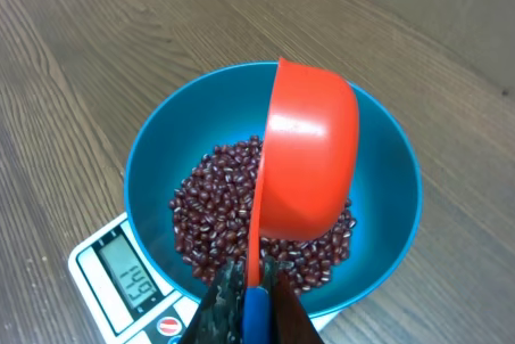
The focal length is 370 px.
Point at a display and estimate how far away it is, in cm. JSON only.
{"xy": [124, 265], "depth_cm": 26.4}
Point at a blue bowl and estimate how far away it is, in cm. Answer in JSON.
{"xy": [213, 113], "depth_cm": 27.0}
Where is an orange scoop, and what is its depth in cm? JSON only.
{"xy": [312, 130], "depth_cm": 11.5}
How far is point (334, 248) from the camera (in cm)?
24.1
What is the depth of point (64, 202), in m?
0.31
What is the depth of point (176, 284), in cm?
17.4
